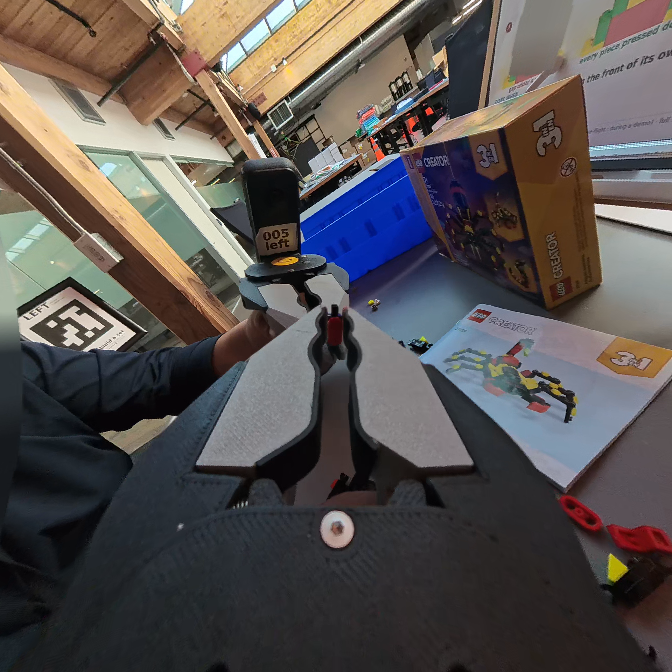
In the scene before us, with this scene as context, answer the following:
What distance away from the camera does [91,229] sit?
0.944m

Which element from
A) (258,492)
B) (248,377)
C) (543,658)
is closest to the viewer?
(543,658)

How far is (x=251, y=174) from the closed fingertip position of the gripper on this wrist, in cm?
14.5

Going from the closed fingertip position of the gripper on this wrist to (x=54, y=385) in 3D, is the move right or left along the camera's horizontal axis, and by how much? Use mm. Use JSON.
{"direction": "left", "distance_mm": 342}

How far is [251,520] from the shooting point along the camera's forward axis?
0.051 metres

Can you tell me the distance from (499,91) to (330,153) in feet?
13.033

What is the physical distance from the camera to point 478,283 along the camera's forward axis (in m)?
0.297

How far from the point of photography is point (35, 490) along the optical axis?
29.4cm

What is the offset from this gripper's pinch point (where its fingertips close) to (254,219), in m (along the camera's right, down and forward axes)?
(-0.070, -0.087, 0.092)

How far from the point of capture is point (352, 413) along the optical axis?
79 mm

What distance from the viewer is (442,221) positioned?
1.028ft

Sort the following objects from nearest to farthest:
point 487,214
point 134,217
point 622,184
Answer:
point 622,184
point 487,214
point 134,217

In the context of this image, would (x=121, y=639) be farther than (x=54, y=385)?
No

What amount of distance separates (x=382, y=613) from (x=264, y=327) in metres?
0.251

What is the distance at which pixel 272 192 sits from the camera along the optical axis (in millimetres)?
233

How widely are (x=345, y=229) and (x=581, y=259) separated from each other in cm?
29.6

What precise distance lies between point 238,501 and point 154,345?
458.0cm

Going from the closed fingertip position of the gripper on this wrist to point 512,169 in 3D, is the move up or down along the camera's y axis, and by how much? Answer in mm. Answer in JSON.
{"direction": "up", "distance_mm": 87}

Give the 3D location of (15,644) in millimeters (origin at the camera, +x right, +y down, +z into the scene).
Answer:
(-280, 269, 246)

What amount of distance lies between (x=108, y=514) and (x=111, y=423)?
16.54 inches

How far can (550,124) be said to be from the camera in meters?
0.160

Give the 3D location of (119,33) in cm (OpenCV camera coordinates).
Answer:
(-252.4, -352.3, 328.3)

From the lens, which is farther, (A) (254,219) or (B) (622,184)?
(A) (254,219)

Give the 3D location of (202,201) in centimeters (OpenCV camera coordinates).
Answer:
(-224.3, -225.5, 473.7)

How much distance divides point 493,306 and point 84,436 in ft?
1.585

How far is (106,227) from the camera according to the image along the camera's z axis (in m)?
0.939

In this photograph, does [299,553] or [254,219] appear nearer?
[299,553]
